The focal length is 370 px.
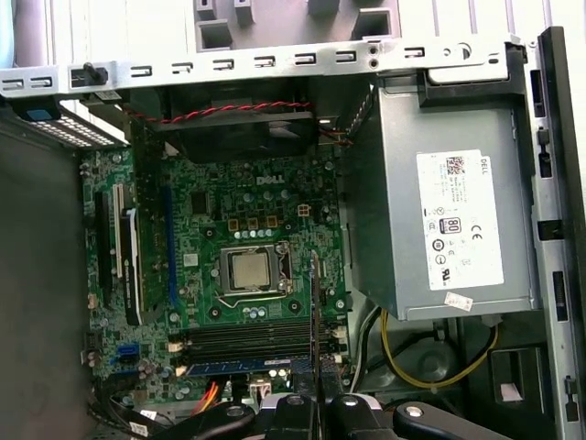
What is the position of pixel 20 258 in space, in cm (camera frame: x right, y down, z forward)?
(-20.1, 2.5, 26.7)

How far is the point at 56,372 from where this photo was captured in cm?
29.3

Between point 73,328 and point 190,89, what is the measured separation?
0.246m

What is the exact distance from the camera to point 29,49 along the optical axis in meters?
0.367

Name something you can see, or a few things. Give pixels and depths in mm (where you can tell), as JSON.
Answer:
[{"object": "processor socket", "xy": [250, 271], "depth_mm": 340}, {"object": "ram", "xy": [316, 322]}]

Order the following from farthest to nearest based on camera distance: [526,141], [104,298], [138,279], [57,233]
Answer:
[104,298] > [57,233] > [138,279] > [526,141]

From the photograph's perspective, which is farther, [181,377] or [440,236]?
[181,377]

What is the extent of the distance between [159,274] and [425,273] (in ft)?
0.704

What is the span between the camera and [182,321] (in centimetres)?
34.0

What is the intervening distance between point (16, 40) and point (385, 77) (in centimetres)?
38.3

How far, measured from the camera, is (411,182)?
20.7 centimetres

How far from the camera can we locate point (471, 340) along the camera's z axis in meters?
0.319

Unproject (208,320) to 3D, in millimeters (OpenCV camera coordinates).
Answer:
(-78, 91, 341)

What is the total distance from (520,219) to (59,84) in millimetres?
265

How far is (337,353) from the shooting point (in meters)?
0.326

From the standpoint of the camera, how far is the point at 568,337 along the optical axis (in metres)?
0.193

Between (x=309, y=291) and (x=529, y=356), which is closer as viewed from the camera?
(x=529, y=356)

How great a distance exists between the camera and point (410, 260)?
0.205m
